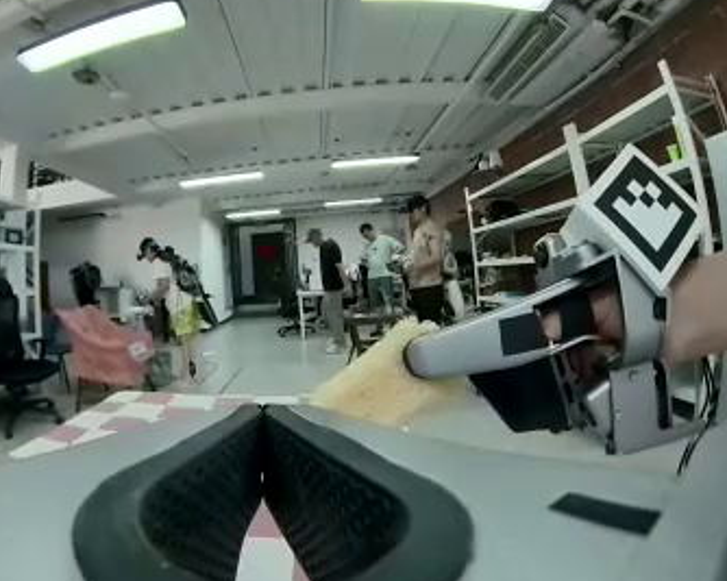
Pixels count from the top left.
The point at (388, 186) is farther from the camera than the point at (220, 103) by 2.61 metres.
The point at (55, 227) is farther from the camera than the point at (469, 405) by 1.24 metres.
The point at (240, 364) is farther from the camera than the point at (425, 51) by 1.08 metres.
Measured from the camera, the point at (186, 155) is 3.88 metres away.
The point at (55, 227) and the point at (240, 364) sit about 4.11 metres from each other.
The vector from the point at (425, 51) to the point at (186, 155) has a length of 3.36 metres.
